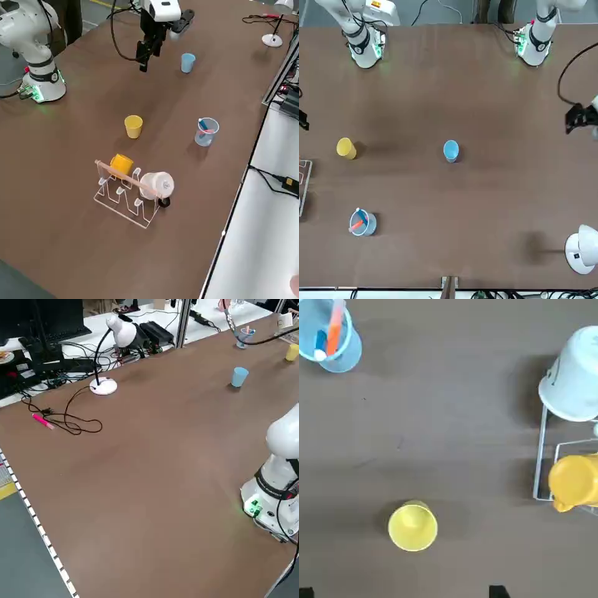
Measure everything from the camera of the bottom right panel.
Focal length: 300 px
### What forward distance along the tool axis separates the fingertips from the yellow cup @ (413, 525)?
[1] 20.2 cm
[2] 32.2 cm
[2] 32.2 cm

